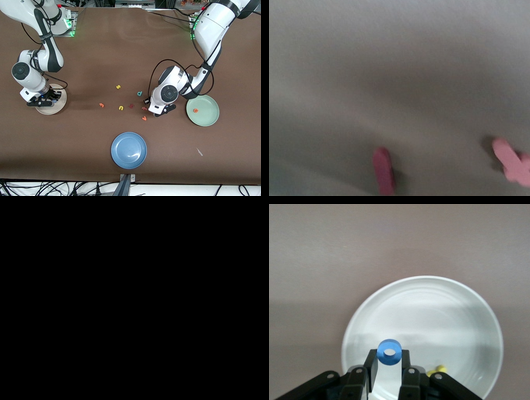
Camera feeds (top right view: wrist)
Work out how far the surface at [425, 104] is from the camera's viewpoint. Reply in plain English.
16.4 centimetres, roughly.
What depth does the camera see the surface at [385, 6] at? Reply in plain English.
Approximately 15.1 centimetres.
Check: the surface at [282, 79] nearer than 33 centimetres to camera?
yes
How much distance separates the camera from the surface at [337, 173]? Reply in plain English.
Approximately 18.0 centimetres.
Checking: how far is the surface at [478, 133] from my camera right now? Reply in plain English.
16.7 centimetres, roughly.
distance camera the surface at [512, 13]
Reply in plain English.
I'd estimate 14.8 centimetres.
